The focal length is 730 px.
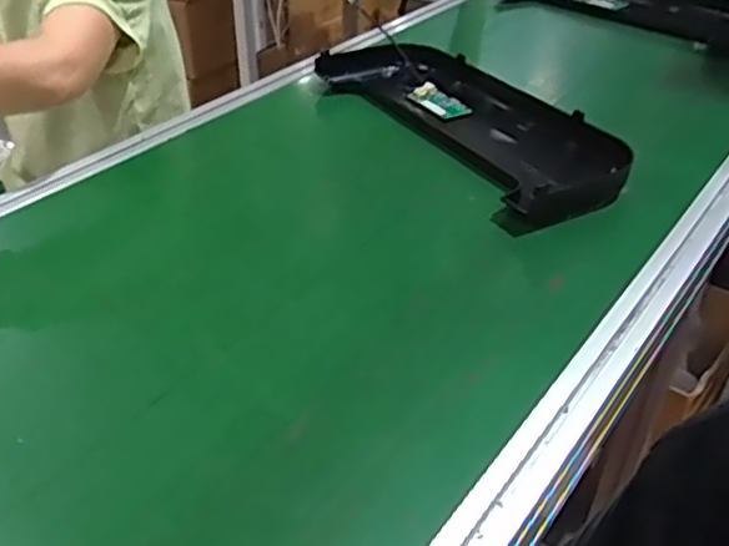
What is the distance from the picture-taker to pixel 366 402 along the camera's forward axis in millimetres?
580

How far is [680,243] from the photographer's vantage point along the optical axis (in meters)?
0.783

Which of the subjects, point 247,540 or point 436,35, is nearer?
point 247,540

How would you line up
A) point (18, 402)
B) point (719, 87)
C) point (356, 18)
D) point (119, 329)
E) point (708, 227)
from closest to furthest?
point (18, 402)
point (119, 329)
point (708, 227)
point (719, 87)
point (356, 18)

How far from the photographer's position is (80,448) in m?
0.529

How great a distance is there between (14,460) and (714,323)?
1161mm

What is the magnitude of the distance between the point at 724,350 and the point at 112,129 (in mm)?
1087

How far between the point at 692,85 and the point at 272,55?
132.2cm

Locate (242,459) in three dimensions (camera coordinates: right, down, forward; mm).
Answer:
(-88, 135, 523)

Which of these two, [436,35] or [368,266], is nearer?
[368,266]

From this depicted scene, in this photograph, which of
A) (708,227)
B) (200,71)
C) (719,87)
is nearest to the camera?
(708,227)

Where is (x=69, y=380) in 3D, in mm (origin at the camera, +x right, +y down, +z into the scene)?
(-243, 89, 587)

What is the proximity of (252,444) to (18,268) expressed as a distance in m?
0.363

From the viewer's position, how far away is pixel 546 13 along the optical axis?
145.0cm

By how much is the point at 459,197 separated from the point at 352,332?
0.242 metres

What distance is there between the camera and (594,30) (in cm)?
142.2

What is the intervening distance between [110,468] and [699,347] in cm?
106.9

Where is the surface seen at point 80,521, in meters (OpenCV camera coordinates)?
(-0.192, 0.168, 0.482)

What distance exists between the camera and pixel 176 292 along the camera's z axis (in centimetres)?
74.2

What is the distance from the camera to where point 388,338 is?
0.651m

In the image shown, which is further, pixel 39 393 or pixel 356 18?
pixel 356 18

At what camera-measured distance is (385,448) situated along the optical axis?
546 mm

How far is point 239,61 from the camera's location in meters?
2.250
